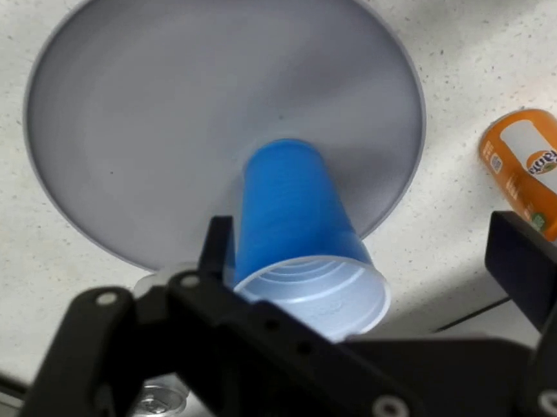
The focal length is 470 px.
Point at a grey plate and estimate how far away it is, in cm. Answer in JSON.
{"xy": [220, 56], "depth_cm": 28.8}
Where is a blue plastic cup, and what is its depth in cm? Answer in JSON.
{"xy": [309, 274], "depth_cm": 31.3}
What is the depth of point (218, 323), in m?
0.094
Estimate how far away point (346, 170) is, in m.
0.351
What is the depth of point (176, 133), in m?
0.321
